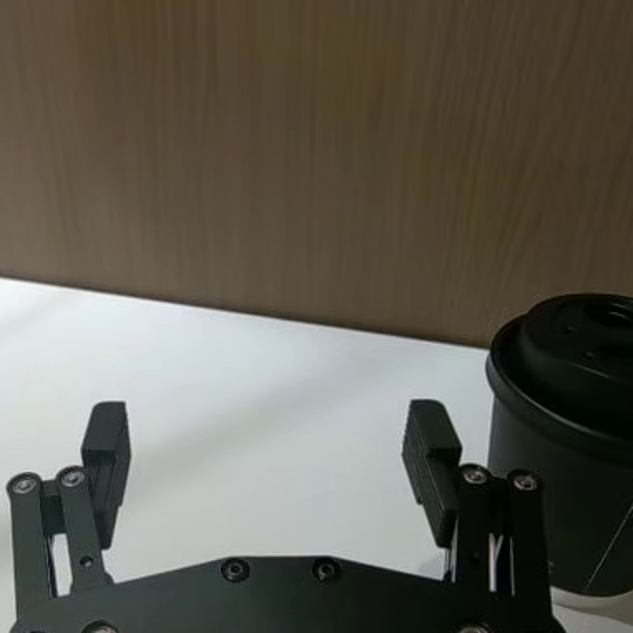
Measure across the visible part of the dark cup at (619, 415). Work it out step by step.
Actual size: about 11.2 cm
Endpoints: (619, 296), (619, 593)
Size in pixels = 593 - 296 = 297 px
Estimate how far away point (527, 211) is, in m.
0.36
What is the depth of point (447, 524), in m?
0.15
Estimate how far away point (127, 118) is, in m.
0.42
